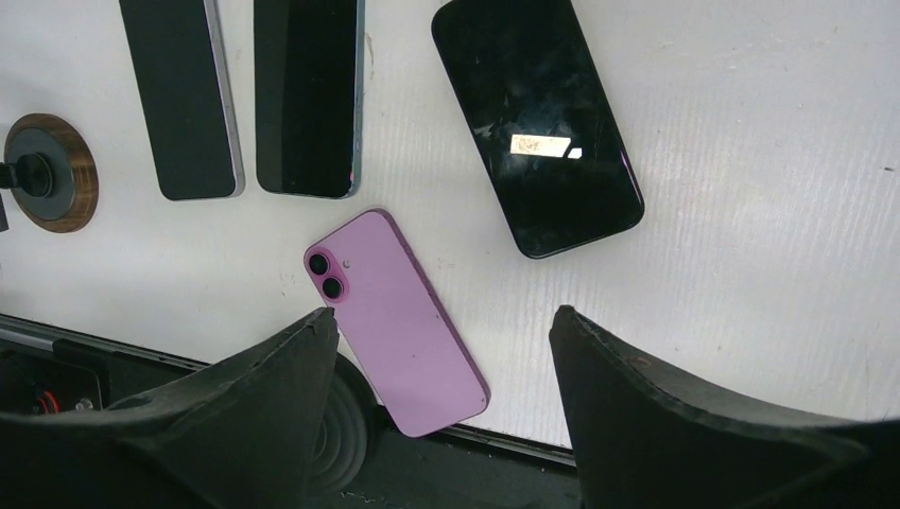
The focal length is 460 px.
Someone behind the camera has a finger on the dark phone @ [308, 31]. Should I tell them to slide it right or left to reach the small copper-coloured disc @ [67, 207]?
Answer:
left
If this image were a map with north pointing up, which of the dark phone @ [308, 31] or the small copper-coloured disc @ [67, 207] would lie further north?
Answer:
the dark phone
Suppose the image is mirrored top-to-bottom; is the dark phone @ [308, 31] then positioned lower in it than the small copper-coloured disc @ [67, 207]?
Answer:
yes
If the camera were centred on the dark phone @ [308, 31] and should pan to centre the small copper-coloured disc @ [67, 207], which pan direction would be an error, left or right?
Answer:
right
